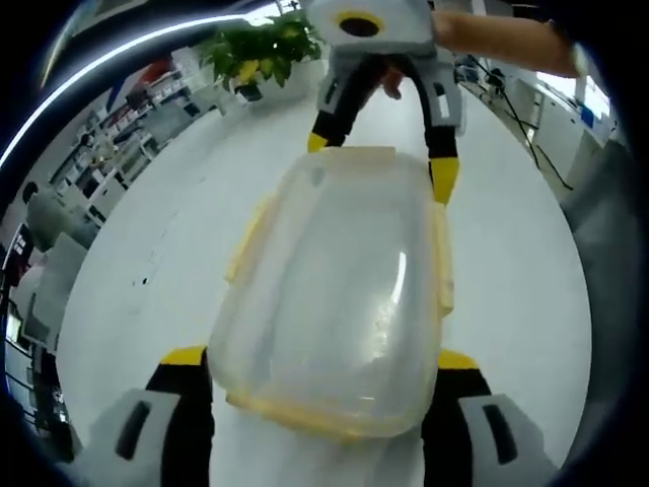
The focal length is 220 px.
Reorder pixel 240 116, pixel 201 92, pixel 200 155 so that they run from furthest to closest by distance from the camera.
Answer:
pixel 201 92
pixel 240 116
pixel 200 155

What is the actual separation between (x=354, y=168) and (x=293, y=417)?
16.8 cm

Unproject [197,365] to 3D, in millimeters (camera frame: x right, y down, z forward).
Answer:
(-57, 52, 76)

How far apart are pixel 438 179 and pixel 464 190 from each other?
4.79 inches

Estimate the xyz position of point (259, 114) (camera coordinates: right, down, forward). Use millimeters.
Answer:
(-175, -392, 501)

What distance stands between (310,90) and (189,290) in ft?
1.85

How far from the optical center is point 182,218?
0.29 meters

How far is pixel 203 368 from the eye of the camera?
0.08 meters

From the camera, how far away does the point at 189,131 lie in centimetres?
70.5

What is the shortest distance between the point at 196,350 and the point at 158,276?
0.710 feet

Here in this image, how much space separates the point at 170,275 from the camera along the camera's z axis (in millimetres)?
229

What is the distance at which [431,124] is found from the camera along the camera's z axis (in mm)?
110

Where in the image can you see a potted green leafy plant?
[256, 53]

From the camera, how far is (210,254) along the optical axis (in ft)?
0.76

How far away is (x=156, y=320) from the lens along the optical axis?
196 mm

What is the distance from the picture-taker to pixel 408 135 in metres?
0.28

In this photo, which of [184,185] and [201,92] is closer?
[184,185]

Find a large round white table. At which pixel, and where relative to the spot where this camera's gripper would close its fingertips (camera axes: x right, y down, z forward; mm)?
(152,232), offset (-304, -85, 177)

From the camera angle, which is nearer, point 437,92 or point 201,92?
point 437,92
